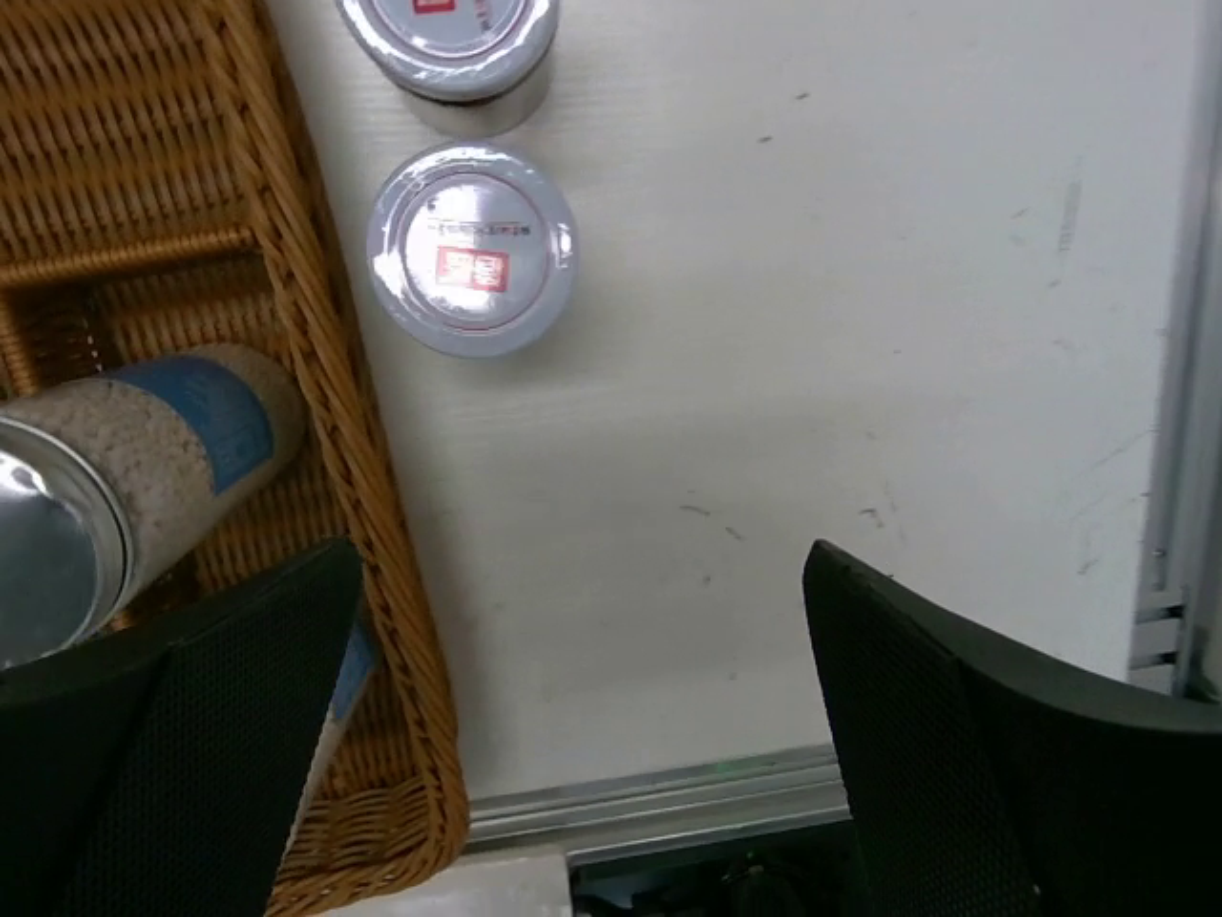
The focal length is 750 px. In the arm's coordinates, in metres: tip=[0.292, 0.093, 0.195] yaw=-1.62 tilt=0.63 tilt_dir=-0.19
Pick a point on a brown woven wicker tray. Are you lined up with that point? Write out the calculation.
Brown woven wicker tray: pixel (167, 220)
Where the gripper would land, going straight down: (555, 398)
Gap right in the image ≈ -0.148 m
Gap up in the image ≈ 0.072 m
Image right, in the arm's axes = (cos(yaw), sin(yaw)) = (cos(-1.62), sin(-1.62)) = (-0.049, -0.999)
Image up, in the arm's axes = (-sin(yaw), cos(yaw)) = (0.999, -0.049)
Move = gap right · image right + gap up · image up = -0.148 · (-0.049, -0.999) + 0.072 · (0.999, -0.049) = (0.079, 0.144) m
Target = tip + move = (0.292, 0.093) + (0.079, 0.144) = (0.371, 0.237) m
Distance to move = √(0.079² + 0.144²) = 0.164 m
Lined up (within 0.02 m)? 0.164 ≥ 0.02, so no
